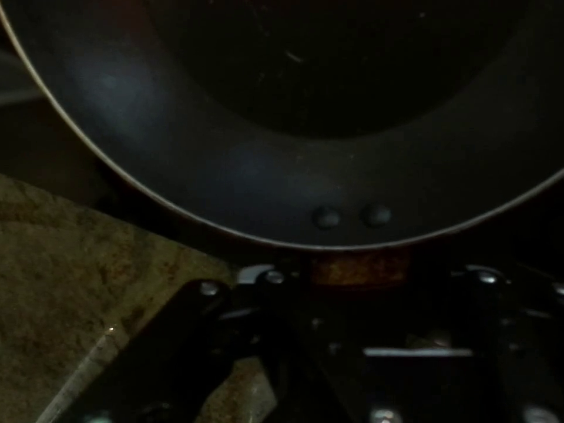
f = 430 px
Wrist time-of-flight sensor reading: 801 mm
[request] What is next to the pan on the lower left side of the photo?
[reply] A brownish, speckled countertop surface is next to the pan.
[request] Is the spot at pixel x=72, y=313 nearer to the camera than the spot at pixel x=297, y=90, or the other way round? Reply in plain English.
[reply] The spot at pixel x=297, y=90 is closest.
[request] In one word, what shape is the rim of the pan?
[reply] Round
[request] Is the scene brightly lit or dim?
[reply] The scene is dim, with much of it in deep shadow.
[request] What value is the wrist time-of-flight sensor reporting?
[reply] The wrist time-of-flight sensor is reporting 801 mm.
